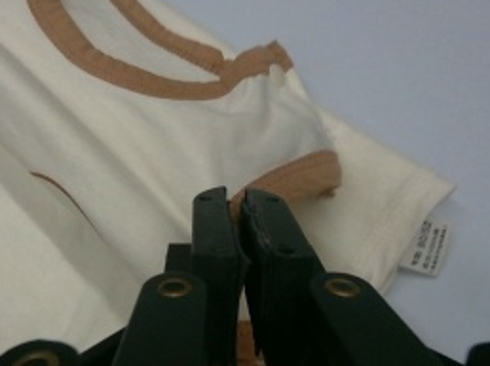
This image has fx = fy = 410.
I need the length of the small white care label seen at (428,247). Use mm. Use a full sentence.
Taking its longest dimension, the small white care label seen at (428,247) measures about 20 mm.
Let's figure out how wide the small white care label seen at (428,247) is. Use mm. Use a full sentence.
The width of the small white care label seen at (428,247) is 12 mm.
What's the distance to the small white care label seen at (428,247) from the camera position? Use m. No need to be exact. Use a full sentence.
The camera sees the small white care label seen at (428,247) at a depth of 0.14 m.
